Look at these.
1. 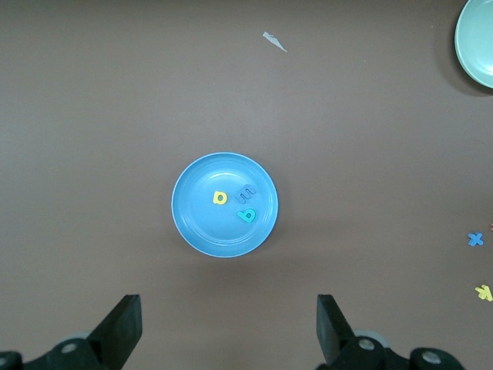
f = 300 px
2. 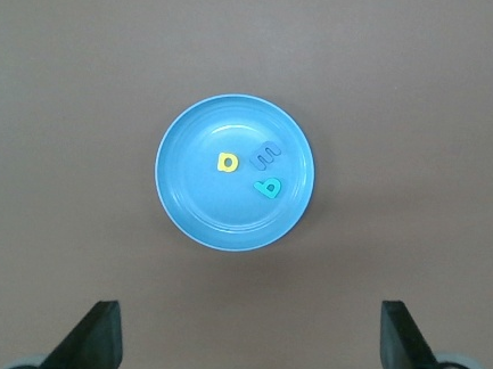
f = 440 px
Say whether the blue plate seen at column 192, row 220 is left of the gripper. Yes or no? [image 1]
yes
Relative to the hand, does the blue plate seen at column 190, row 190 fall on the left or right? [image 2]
left
